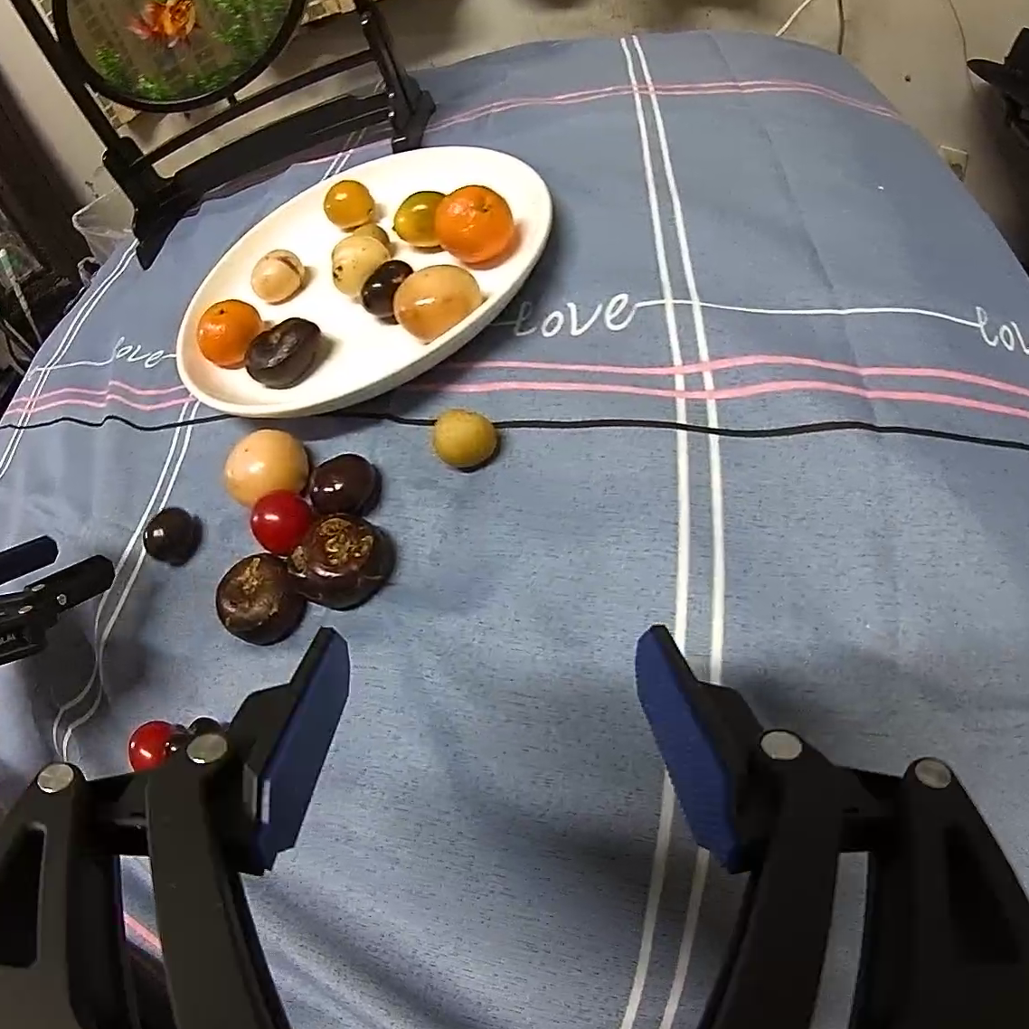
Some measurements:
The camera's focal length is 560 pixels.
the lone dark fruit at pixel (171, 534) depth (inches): 10.5
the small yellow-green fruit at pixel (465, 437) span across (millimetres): 30
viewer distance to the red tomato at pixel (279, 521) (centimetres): 23.7
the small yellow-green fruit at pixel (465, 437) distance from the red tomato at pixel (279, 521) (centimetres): 9.1
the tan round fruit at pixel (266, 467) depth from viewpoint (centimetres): 25.4
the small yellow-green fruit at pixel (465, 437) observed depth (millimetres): 237
